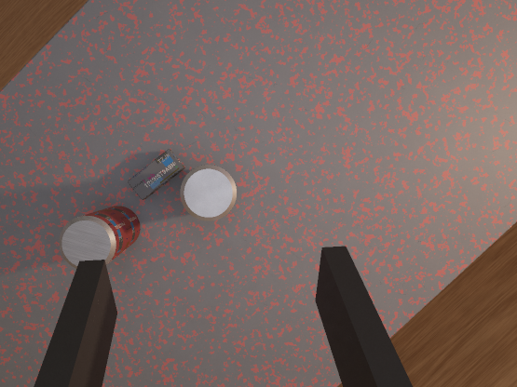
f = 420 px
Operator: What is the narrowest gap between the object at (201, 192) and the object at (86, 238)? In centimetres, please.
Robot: 7.0 cm
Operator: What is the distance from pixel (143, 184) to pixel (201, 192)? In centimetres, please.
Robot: 12.7 cm
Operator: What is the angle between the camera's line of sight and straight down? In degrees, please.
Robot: 6°
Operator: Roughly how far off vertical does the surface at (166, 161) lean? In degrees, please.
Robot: 90°
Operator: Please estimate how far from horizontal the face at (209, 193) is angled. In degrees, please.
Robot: 0°
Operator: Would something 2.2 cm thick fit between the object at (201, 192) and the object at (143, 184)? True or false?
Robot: false
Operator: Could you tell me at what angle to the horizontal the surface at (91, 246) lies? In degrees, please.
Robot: 0°
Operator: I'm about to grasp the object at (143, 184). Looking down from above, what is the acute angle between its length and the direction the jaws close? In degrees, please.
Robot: 35°
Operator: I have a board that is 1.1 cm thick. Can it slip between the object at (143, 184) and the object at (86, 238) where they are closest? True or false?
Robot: true
